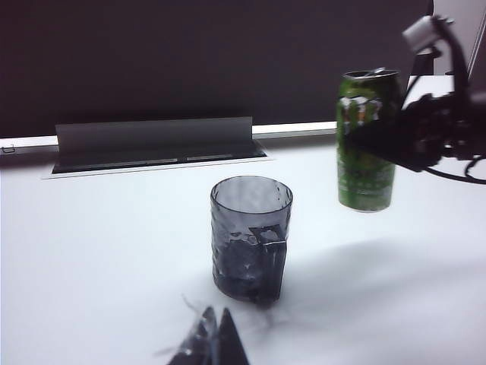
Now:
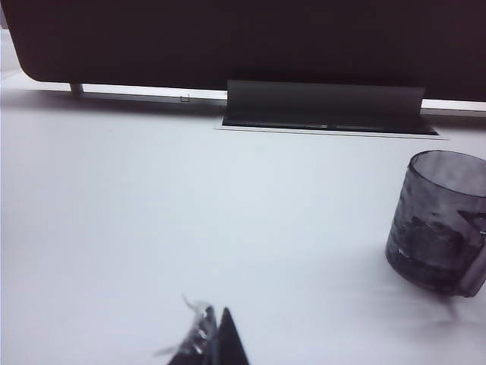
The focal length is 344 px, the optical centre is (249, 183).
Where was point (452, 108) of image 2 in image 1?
[278, 131]
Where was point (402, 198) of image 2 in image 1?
[211, 224]
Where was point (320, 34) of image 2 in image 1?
[147, 74]
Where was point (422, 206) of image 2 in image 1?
[224, 229]
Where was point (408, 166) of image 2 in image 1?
[210, 195]
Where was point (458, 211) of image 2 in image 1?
[249, 228]
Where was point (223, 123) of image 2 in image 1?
[54, 171]
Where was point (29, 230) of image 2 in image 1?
out of view
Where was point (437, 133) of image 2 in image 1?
[265, 155]
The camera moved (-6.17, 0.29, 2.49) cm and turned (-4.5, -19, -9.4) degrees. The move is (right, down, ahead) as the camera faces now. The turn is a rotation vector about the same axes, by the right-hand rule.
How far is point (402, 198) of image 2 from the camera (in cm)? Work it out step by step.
Match in image 1: (211, 224)
Lens distortion: small
Corrected for the turn = (211, 224) rotated by (4.5, 19, 9.4) degrees = (322, 200)
Parallax in x = 322 − 402 = -80 px
Pixels from centre = 322 − 249 = 73 px
Depth = (focal length × move right − pixels from centre × move ahead) ÷ parallax = (344 × (-6.17) − 73 × 2.49) ÷ (-80) = (-2122.48 − 181.77) ÷ (-80) = -2304.25 ÷ (-80) = 28.8 cm
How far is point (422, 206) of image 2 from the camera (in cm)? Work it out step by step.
Match in image 1: (224, 229)
Lens distortion: small
Corrected for the turn = (224, 229) rotated by (4.5, 19, 9.4) degrees = (334, 207)
Parallax in x = 334 − 422 = -88 px
Pixels from centre = 334 − 249 = 85 px
Depth = (focal length × move right − pixels from centre × move ahead) ÷ parallax = (344 × (-6.17) − 85 × 2.49) ÷ (-88) = (-2122.48 − 211.65) ÷ (-88) = -2334.13 ÷ (-88) = 26.5 cm
